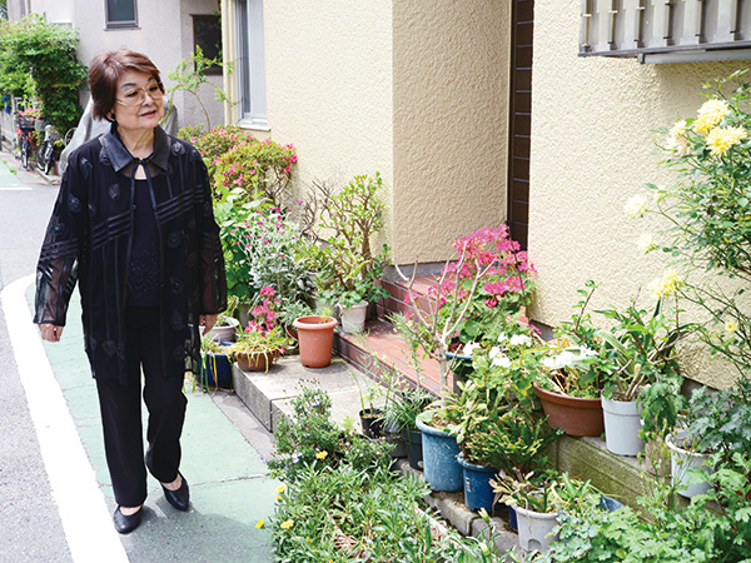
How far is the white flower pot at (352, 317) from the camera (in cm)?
644.9
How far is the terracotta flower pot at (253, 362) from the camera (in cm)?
614.1
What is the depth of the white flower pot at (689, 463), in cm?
315.0
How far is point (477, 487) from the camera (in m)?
3.910
